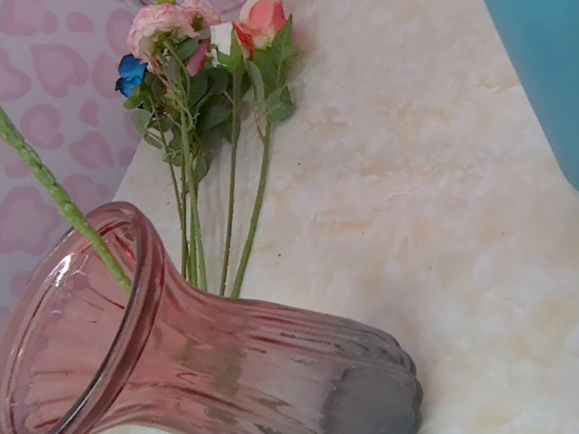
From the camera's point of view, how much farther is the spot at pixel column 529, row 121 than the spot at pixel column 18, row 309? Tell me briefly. 97 millimeters more distance.
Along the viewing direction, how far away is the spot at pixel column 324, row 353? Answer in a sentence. I'd say 297 millimeters.
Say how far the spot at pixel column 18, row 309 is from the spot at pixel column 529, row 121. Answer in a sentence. The distance is about 334 millimeters.
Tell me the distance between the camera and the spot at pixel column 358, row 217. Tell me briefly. About 456 millimeters.
